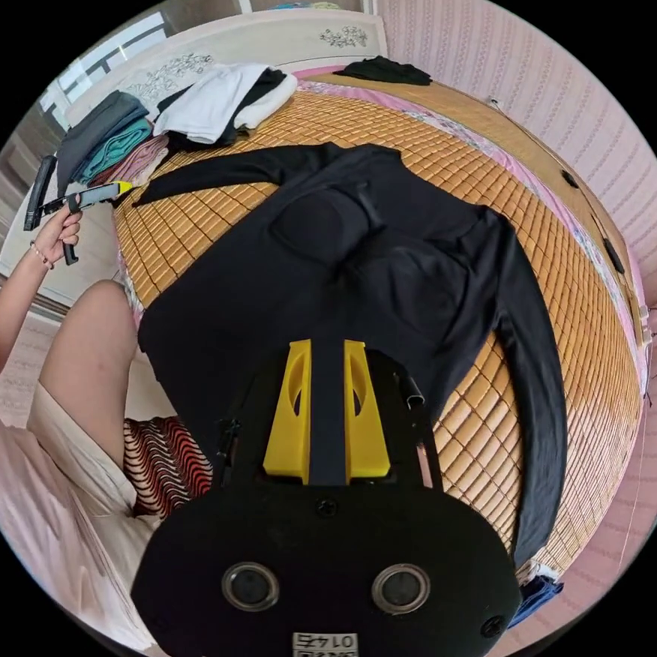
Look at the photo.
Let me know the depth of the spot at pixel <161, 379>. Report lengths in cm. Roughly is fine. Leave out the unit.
25
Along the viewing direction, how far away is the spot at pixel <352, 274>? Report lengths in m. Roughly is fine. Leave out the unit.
0.25
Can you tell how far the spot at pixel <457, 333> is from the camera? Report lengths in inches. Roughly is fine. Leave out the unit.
9
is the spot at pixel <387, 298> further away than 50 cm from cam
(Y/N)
N
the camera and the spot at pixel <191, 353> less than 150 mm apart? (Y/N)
N
